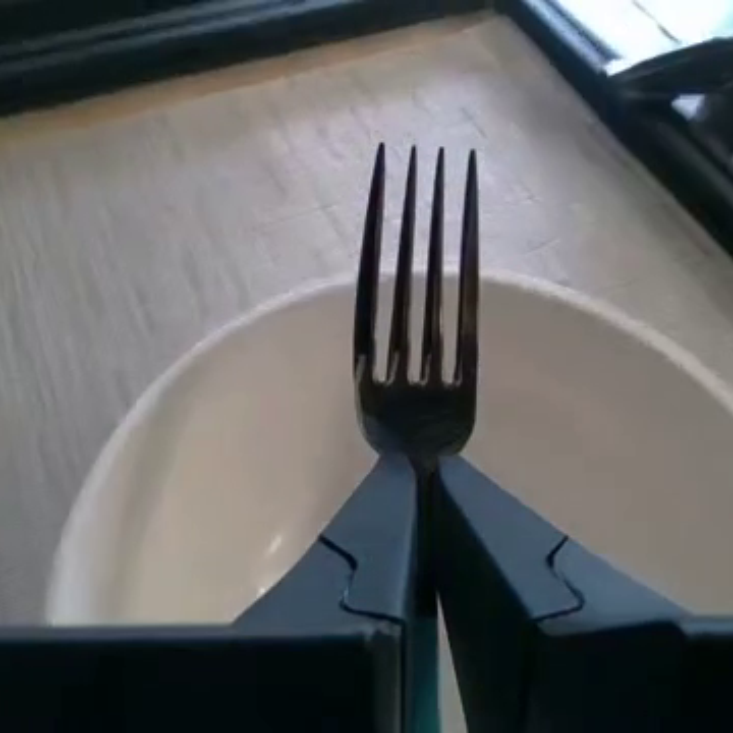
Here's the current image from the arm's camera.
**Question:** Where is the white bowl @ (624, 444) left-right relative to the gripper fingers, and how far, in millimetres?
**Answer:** That's 54 mm right.

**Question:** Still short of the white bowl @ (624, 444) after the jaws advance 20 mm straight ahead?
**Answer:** Yes

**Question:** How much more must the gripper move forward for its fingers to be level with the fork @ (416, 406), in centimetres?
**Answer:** 0.7 cm forward.

